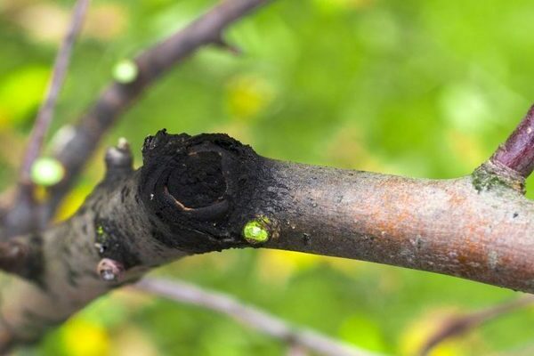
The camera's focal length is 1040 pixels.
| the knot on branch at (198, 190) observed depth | 13.2 inches |
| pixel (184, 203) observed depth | 13.2 inches |
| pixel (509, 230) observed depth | 12.6 inches |
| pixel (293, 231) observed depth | 13.5 inches |
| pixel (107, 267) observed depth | 14.6 inches |
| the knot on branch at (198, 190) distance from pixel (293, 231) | 1.4 inches |
